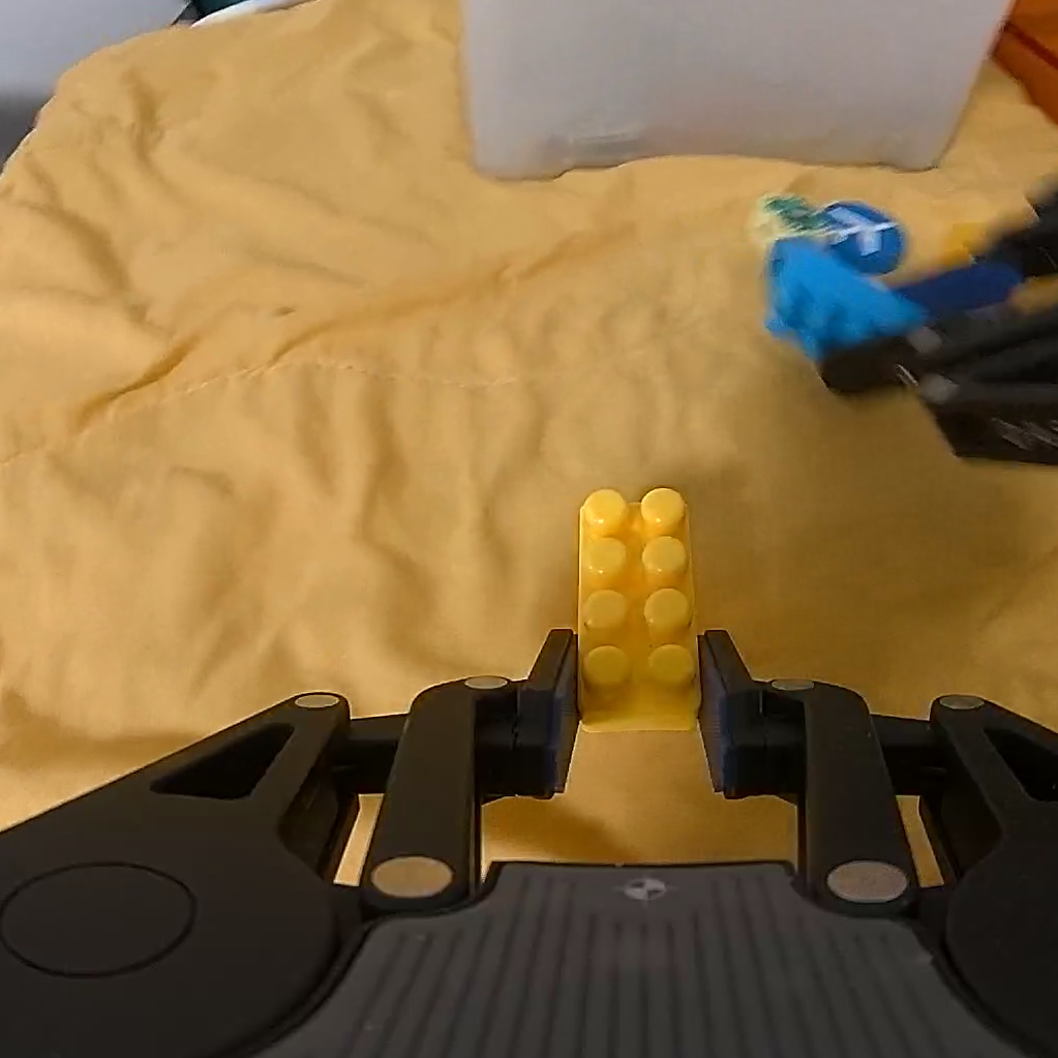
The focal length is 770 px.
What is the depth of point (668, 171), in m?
0.305
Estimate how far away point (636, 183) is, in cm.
30.2
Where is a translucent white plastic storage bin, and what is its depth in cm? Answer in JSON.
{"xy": [722, 21], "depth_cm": 26.2}
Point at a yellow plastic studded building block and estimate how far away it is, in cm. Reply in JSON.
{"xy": [636, 610], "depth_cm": 14.7}
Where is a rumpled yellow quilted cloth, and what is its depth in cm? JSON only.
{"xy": [225, 383], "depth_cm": 21.8}
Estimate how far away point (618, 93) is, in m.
0.285
